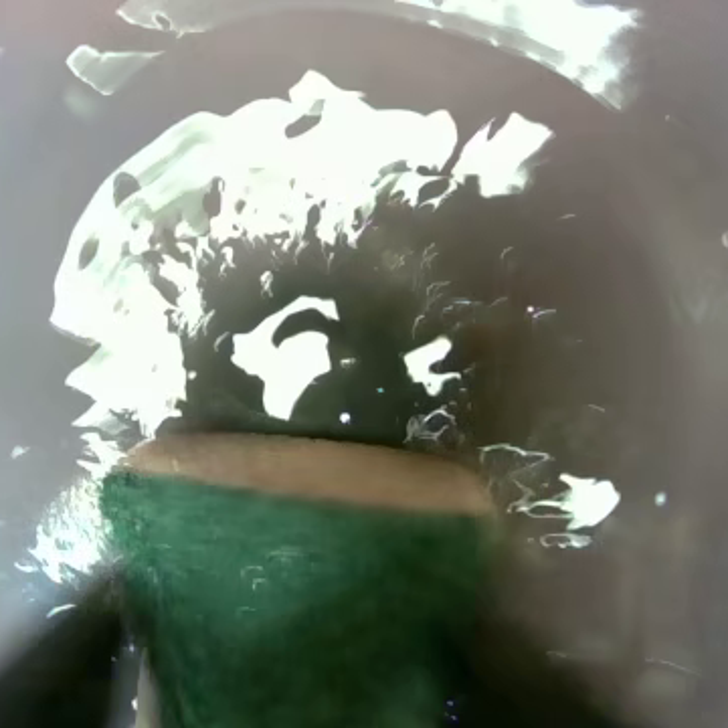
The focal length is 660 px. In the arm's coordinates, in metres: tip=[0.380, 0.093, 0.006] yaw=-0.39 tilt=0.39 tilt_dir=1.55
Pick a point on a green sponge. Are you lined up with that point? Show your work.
Green sponge: pixel (302, 599)
Where the gripper would land: (273, 602)
Offset right in the picture ≈ 0.006 m
Offset up in the picture ≈ 0.008 m
Picture right, in the arm's axes = (cos(yaw), sin(yaw)) = (cos(-0.39), sin(-0.39)) = (0.925, -0.380)
Picture up, in the arm's axes = (-sin(yaw), cos(yaw)) = (0.380, 0.925)
Move = offset right × picture right + offset up × picture up = 0.006 × (0.925, -0.380) + 0.008 × (0.380, 0.925) = (0.009, 0.005) m
New position = tip + move = (0.380, 0.093) + (0.009, 0.005) = (0.389, 0.098) m
Length of the move = √(0.009² + 0.005²) = 0.010 m
Lined up (within 0.02 m)? 0.010 < 0.02, so yes
